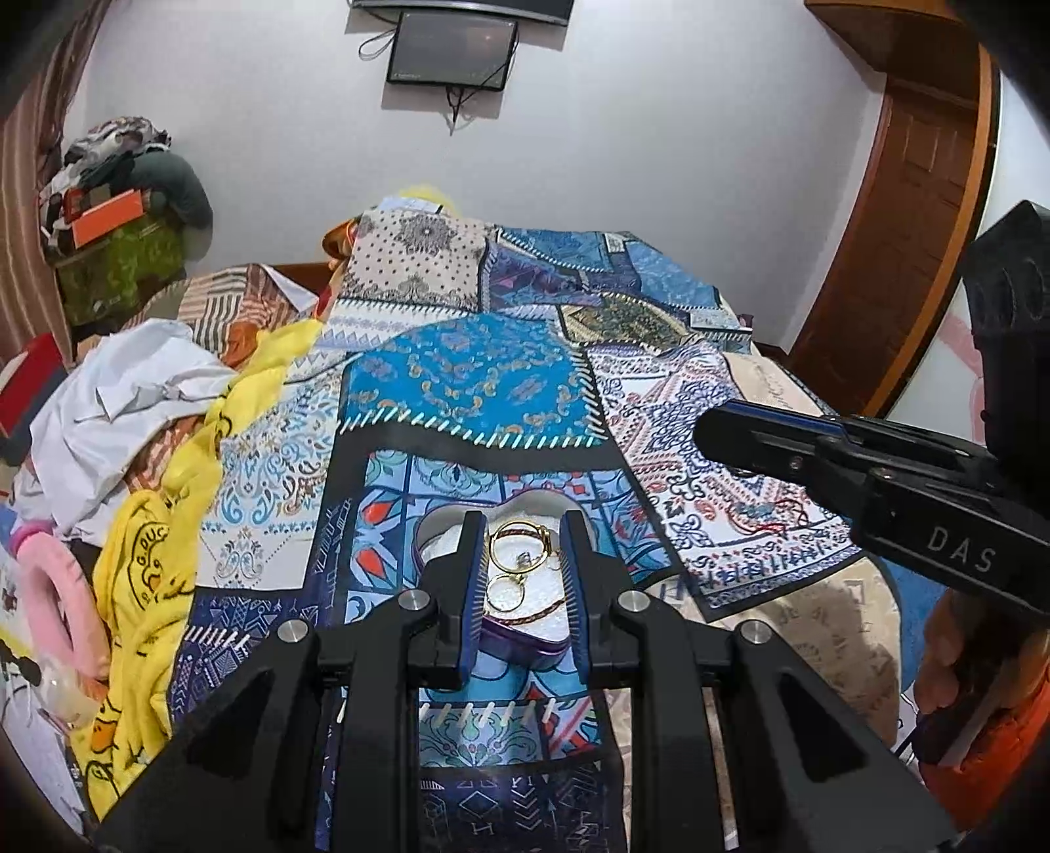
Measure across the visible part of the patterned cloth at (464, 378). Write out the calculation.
Physical size ≈ 21.8 cm
Edges: (348, 372), (591, 385)
Size in the image = √((591 − 348)² + (385 − 372)²) = 243 px
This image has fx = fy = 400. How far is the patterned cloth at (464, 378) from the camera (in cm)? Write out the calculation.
Depth = focal length × physical size ÷ size in the image = 400 × 21.8 ÷ 243 = 35.9 cm
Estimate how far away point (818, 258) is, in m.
1.704
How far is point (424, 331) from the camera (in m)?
0.381
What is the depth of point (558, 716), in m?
0.156
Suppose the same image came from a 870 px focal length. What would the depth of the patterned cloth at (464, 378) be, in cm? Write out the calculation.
Depth = focal length × physical size ÷ size in the image = 870 × 21.8 ÷ 243 = 78.0 cm
